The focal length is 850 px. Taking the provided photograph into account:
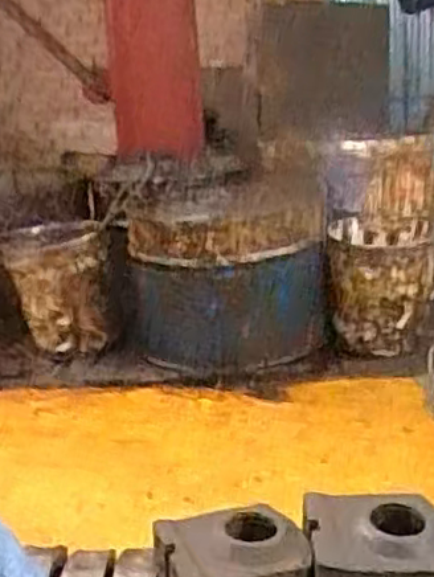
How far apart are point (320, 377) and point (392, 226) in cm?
55.5

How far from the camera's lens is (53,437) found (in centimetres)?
217.0

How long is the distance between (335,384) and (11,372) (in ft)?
3.565

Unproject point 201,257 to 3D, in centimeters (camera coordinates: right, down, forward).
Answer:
(-4.2, -8.5, 235.6)

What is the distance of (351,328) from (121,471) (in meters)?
0.889

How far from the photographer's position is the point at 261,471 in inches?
74.51

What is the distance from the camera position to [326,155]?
277.7cm

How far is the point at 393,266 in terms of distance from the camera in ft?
7.980

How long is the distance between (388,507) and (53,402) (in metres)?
1.361

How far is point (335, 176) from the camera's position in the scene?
2.734 metres

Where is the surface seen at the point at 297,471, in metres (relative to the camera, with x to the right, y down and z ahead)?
(0.180, 0.412, 1.902)

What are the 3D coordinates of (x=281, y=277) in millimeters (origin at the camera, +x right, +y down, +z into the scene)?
(180, -31, 2405)

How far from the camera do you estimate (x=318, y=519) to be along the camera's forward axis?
1.146 m

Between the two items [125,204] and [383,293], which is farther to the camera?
[125,204]

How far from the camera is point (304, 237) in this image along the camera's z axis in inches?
93.44

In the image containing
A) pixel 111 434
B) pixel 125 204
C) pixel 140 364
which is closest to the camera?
pixel 111 434

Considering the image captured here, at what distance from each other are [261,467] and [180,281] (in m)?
0.699

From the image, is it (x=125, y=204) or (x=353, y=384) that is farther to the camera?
(x=125, y=204)

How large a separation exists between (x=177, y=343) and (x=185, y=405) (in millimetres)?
325

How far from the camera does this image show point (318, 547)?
1100mm

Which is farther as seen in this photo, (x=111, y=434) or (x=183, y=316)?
(x=183, y=316)

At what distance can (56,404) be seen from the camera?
2.303 m

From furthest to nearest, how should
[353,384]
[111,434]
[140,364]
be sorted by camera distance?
[140,364] → [353,384] → [111,434]
